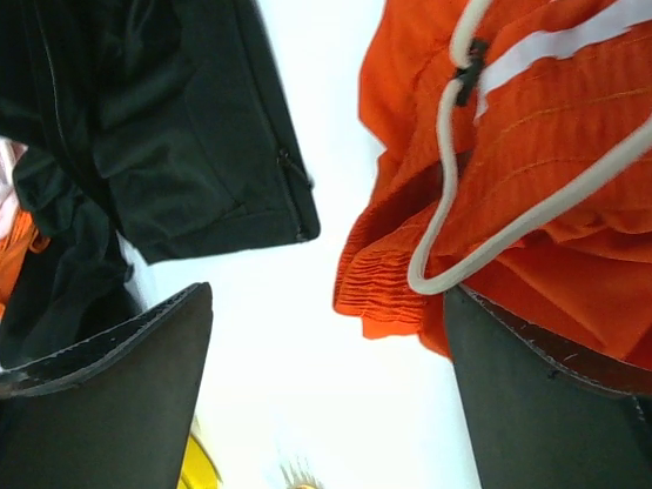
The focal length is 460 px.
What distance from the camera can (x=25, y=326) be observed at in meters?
0.527

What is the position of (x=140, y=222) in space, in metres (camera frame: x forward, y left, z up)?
(0.446, 0.180, 0.021)

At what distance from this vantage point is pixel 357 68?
282 mm

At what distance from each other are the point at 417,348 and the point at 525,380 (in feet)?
0.682

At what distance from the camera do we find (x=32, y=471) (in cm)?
6.2

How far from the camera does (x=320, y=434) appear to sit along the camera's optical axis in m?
0.369

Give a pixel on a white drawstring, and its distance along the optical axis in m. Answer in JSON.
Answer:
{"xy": [448, 129], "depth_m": 0.169}

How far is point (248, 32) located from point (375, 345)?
0.238m

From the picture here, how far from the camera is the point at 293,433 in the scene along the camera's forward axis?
1.292 feet

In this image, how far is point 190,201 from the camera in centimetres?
39.7

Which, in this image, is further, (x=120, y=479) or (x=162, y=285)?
(x=162, y=285)

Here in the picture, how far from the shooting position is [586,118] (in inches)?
5.08

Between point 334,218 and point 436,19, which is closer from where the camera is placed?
point 436,19

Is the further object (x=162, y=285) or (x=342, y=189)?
(x=162, y=285)

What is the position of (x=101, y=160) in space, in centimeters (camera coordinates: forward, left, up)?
(43.7, 21.4, 8.0)

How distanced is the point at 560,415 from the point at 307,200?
267mm

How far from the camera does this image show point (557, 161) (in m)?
0.130

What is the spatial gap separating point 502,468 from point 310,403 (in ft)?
0.941
